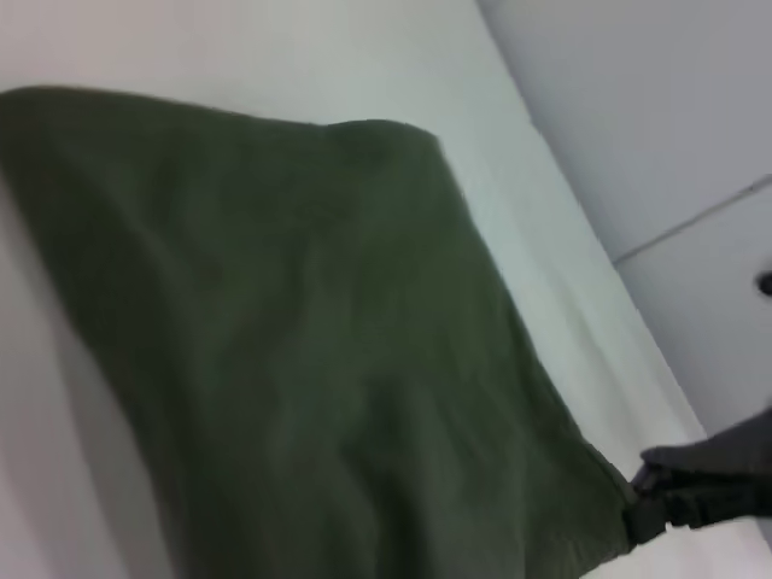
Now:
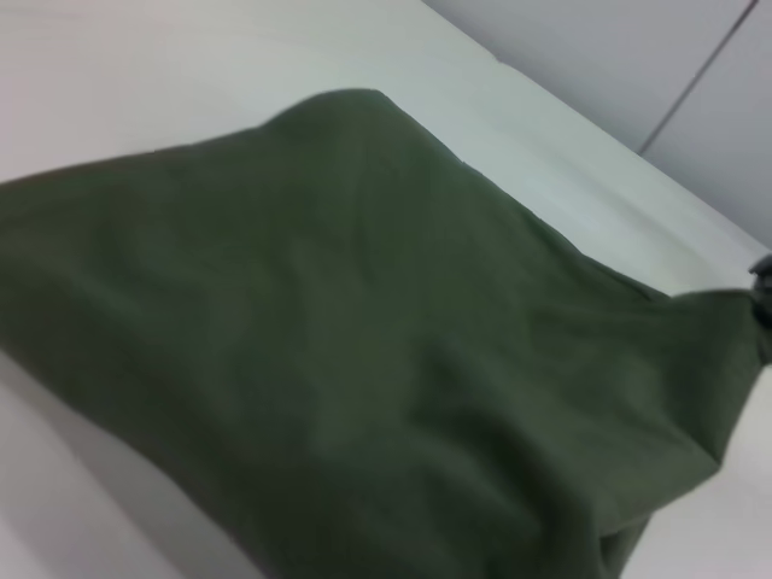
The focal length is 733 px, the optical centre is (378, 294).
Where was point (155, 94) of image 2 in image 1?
[236, 37]
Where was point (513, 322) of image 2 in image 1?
[458, 393]
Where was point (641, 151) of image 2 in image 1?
[617, 261]
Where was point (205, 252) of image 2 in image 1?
[239, 231]
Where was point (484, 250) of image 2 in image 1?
[462, 320]
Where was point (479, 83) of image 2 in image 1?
[510, 141]
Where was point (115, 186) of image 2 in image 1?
[186, 135]
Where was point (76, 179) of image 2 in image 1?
[156, 114]
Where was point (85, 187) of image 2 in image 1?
[160, 126]
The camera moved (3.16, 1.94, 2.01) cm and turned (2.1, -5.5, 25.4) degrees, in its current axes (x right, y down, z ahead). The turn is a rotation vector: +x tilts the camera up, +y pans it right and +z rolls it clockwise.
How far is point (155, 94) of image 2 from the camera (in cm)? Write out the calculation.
Same point in image 1: (236, 37)
Lens distortion: small
With the camera's turn undone = (236, 37) rotated by (-2.1, 5.5, -25.4) degrees = (219, 138)
Shift in x = 219 - 155 = 64 px
Pixels from centre = 219 - 378 = -159 px
Depth = (focal length * move right - pixels from centre * move ahead) / shift = (733 * 3.16 - (-159) * 2.01) / 64 = (2316.28 - (-319.59)) / 64 = 2635.87 / 64 = 41.2 cm
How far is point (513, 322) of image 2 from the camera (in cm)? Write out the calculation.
Same point in image 1: (458, 393)
Lens distortion: small
With the camera's turn undone = (458, 393) rotated by (-2.1, 5.5, -25.4) degrees = (570, 361)
Shift in x = 570 - 513 = 57 px
Pixels from centre = 570 - 378 = 192 px
Depth = (focal length * move right - pixels from centre * move ahead) / shift = (733 * 3.16 - 192 * 2.01) / 57 = (2316.28 - 385.92) / 57 = 1930.36 / 57 = 33.9 cm
